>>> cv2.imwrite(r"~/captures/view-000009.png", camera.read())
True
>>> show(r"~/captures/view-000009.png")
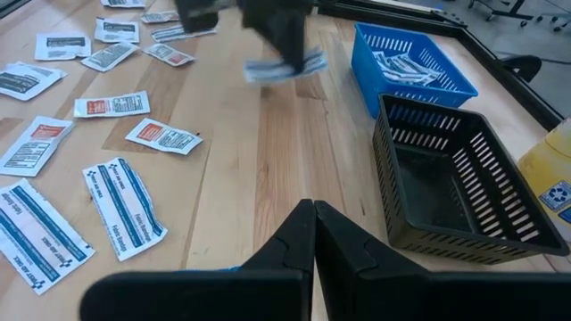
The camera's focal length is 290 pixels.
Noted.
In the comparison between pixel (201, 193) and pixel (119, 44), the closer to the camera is pixel (201, 193).
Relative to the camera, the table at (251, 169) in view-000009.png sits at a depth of 25.5 cm.
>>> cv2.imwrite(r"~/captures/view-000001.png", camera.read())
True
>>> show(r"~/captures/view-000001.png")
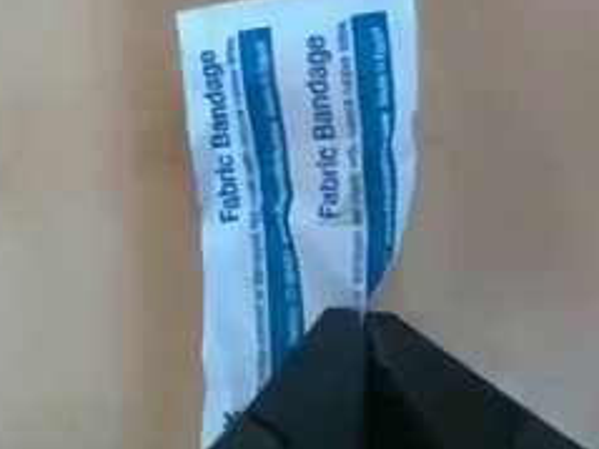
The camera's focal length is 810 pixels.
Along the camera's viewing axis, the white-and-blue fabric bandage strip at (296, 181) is 11.2 cm out.
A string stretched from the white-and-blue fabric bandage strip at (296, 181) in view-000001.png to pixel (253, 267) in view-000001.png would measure 1.3 cm.
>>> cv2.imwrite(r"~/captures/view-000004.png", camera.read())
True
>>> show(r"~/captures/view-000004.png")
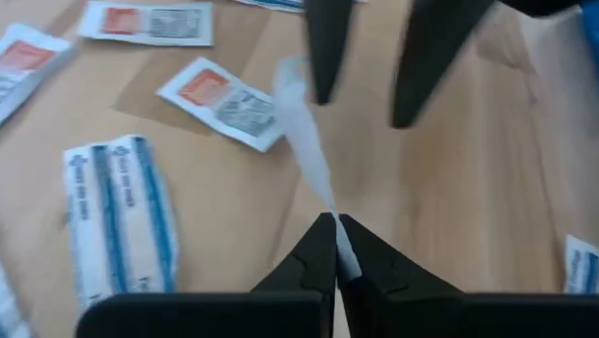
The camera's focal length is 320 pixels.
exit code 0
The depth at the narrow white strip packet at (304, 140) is 14.7 cm.
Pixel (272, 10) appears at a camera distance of 19.2 cm.
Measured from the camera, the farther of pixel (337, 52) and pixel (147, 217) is pixel (147, 217).
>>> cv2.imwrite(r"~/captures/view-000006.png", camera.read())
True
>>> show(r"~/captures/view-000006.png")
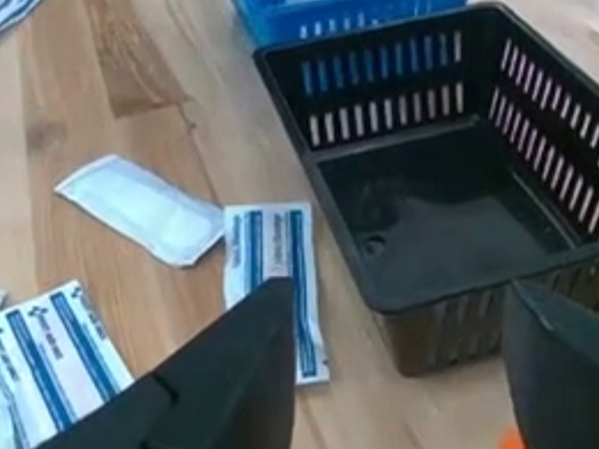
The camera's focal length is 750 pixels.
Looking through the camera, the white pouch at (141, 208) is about 31.7 cm away.
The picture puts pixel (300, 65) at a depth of 30.7 cm.
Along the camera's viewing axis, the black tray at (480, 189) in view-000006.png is 30.6 cm out.
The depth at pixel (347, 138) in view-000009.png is 30.8 cm.
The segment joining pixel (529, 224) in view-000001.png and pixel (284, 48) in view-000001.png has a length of 4.2 cm.
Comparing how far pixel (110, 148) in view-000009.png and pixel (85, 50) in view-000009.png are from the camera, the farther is pixel (85, 50) in view-000009.png.
